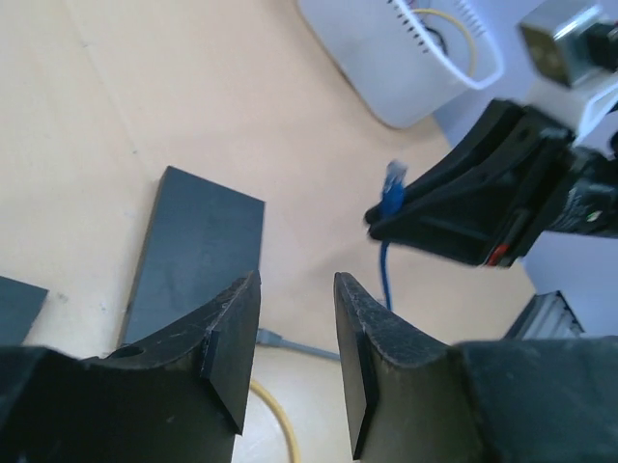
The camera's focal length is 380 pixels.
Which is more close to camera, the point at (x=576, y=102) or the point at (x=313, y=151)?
the point at (x=576, y=102)
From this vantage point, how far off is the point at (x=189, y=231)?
around 12.5 in
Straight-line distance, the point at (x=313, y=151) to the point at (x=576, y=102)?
around 12.9 in
